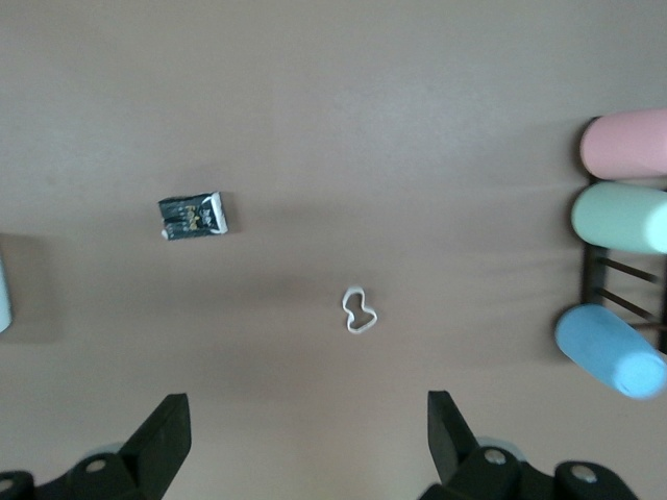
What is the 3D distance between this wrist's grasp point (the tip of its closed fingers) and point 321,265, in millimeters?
365

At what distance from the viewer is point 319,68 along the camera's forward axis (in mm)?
474

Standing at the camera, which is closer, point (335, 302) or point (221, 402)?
point (335, 302)

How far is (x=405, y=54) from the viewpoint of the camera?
0.465m

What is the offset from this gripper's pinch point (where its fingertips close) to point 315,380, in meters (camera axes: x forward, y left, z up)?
(0.398, 0.018, -0.120)

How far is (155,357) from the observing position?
0.568m

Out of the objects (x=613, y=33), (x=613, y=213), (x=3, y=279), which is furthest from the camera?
(x=3, y=279)

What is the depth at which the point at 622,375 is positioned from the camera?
16.03 inches

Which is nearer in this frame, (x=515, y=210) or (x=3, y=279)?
(x=515, y=210)

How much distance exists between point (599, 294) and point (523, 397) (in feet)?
0.561

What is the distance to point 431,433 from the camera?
0.142 metres

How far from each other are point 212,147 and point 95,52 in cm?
17.8

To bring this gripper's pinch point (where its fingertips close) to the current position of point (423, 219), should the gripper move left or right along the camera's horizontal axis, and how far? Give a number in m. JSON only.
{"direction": "right", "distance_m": 0.120}

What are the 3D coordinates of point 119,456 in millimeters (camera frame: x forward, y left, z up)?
(111, 61, -57)

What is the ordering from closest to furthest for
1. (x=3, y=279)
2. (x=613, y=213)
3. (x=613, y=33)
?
(x=613, y=213) < (x=613, y=33) < (x=3, y=279)

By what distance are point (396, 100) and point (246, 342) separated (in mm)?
370

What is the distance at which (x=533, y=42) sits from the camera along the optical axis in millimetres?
453

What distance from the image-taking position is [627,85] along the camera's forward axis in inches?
17.98

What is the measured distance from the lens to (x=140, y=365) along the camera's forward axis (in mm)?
571

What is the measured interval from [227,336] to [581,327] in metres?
0.448

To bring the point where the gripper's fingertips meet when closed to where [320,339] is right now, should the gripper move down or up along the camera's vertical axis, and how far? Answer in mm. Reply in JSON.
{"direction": "down", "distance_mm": 59}

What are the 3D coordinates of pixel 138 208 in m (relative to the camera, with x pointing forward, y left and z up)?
(0.523, 0.258, 0.056)

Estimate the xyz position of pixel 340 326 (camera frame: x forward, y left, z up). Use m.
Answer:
(0.543, -0.006, -0.101)

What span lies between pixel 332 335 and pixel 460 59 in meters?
0.376

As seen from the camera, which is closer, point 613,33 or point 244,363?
point 613,33

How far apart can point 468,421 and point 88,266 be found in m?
0.567

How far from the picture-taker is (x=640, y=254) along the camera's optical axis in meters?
0.494
